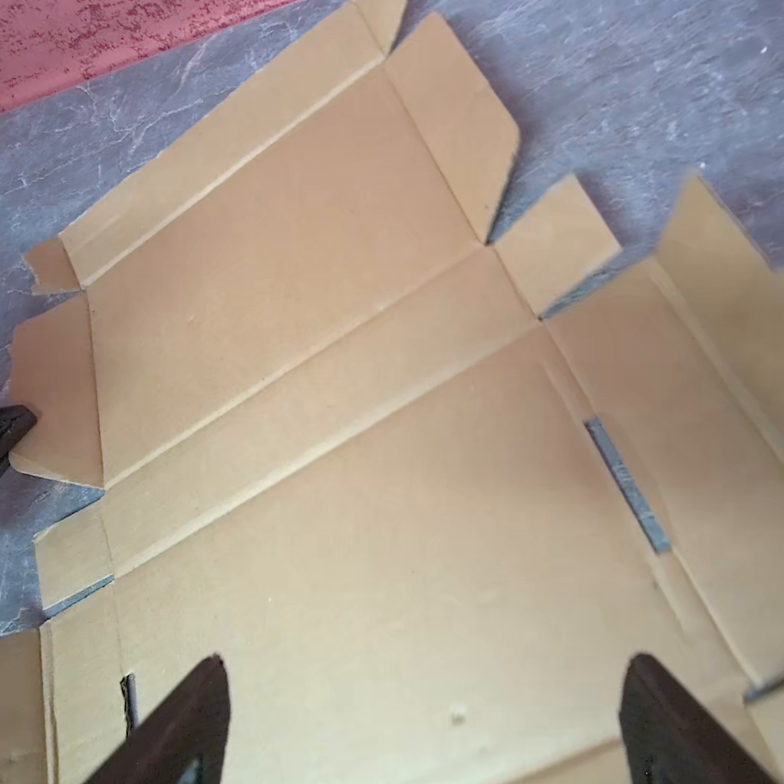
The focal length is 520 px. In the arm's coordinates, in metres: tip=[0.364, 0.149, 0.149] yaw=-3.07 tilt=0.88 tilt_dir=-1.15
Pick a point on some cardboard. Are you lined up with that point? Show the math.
Cardboard: pixel (307, 380)
Spot straight below the gripper: (547, 638)
Gap right in the image ≈ -0.123 m
Gap up in the image ≈ 0.121 m
Image right, in the arm's axes = (cos(yaw), sin(yaw)) = (cos(-3.07), sin(-3.07)) = (-0.997, -0.072)
Image up, in the arm's axes = (-sin(yaw), cos(yaw)) = (0.072, -0.997)
Move = gap right · image right + gap up · image up = -0.123 · (-0.997, -0.072) + 0.121 · (0.072, -0.997) = (0.131, -0.112) m
Target = tip + move = (0.364, 0.149) + (0.131, -0.112) = (0.495, 0.037) m
Distance to move = √(0.131² + (-0.112)²) = 0.172 m
Lined up (within 0.02 m)? 0.172 ≥ 0.02, so no
